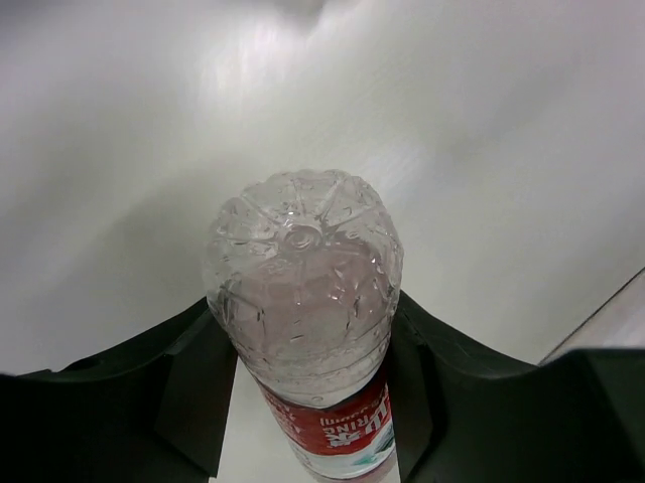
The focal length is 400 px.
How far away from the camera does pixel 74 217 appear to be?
226 millimetres

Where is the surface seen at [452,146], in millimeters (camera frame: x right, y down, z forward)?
(95, -72, 298)

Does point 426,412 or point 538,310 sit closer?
point 426,412

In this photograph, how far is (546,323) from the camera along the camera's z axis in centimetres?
40.5

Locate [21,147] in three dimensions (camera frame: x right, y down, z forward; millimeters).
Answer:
(-161, -50, 207)

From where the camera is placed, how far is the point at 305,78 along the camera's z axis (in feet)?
0.805

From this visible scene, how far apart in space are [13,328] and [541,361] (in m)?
0.465

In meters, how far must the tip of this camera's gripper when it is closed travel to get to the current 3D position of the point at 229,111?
0.141

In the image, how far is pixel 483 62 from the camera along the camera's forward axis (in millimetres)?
284

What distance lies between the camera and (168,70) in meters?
0.219

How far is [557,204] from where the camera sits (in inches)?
14.02

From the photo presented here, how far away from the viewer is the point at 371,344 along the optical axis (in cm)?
11.5

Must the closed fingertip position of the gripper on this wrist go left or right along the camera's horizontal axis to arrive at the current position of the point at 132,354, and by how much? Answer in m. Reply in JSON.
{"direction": "left", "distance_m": 0.033}

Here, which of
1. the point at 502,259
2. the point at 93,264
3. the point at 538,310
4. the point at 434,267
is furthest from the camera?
the point at 538,310

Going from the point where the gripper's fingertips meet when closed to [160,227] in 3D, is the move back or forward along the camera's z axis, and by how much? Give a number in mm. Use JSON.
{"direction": "forward", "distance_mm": 96}

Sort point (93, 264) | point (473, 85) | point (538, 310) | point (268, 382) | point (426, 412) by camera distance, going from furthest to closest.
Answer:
point (538, 310) > point (473, 85) > point (93, 264) > point (268, 382) > point (426, 412)

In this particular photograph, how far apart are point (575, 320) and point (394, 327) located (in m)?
0.401

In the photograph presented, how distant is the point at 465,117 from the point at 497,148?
42 mm

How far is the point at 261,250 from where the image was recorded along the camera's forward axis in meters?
0.112

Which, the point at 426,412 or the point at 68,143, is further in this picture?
the point at 68,143

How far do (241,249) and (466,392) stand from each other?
0.076 meters

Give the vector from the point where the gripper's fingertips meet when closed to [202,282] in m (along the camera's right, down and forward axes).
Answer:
(-0.077, 0.009, 0.116)

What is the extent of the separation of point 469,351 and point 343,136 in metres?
0.209

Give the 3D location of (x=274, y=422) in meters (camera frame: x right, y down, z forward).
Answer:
(-0.043, 0.149, 0.325)

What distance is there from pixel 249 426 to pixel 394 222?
20.0cm

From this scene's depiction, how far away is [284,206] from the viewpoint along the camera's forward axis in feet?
0.394
